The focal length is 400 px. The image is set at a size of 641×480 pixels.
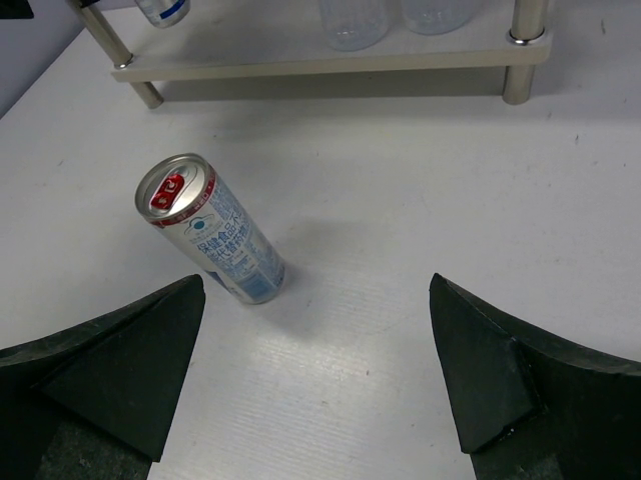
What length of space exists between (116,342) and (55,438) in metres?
0.023

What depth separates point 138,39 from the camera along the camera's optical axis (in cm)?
51.8

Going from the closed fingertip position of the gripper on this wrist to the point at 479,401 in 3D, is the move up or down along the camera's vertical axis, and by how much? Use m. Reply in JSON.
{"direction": "down", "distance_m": 0.022}

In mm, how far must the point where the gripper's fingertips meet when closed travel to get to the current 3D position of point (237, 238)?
135

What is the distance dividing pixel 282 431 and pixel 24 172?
20.80 inches

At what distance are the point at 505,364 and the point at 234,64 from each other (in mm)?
425

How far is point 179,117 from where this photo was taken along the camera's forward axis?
51.4 cm

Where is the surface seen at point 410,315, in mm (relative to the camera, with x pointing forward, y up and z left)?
(298, -59, -61)

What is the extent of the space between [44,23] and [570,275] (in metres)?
0.920

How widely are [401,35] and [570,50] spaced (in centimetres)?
17.7

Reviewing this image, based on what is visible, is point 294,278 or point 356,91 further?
point 356,91

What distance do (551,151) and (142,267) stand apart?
0.398 m

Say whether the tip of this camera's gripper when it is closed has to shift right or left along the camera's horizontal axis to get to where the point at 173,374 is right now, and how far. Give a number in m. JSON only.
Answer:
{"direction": "left", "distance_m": 0.043}

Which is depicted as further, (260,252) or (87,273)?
(87,273)

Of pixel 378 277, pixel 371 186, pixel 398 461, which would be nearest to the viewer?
pixel 398 461

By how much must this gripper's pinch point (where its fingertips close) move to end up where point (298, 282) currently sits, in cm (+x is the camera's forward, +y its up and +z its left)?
(18.9, -2.0, 2.0)

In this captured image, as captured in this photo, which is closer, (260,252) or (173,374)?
(173,374)

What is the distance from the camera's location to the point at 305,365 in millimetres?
299

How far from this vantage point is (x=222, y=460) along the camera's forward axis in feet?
0.914

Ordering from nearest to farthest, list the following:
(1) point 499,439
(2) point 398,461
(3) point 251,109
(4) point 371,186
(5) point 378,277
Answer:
1. (1) point 499,439
2. (2) point 398,461
3. (5) point 378,277
4. (4) point 371,186
5. (3) point 251,109

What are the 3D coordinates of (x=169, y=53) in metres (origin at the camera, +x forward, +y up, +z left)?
(0.475, 0.224, 0.194)

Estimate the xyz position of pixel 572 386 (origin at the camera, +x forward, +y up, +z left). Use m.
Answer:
(0.060, -0.023, -0.037)

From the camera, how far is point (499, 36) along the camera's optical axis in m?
0.338

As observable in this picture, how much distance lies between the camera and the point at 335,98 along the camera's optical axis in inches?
17.80

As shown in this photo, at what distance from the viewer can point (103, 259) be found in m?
0.414

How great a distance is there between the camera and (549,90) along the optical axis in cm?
37.6

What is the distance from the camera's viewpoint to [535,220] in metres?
0.311
